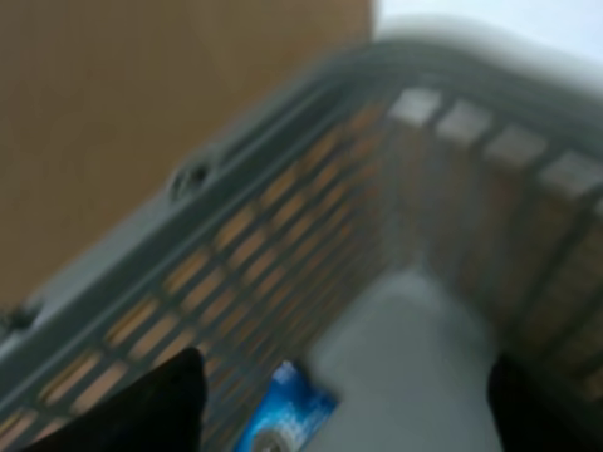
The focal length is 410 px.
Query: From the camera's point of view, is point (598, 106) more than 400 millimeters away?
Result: no
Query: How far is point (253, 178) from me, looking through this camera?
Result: 223 millimeters
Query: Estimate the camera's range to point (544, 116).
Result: 210 millimeters
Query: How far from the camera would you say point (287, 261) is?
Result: 283 millimeters
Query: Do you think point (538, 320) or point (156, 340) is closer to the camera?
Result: point (156, 340)
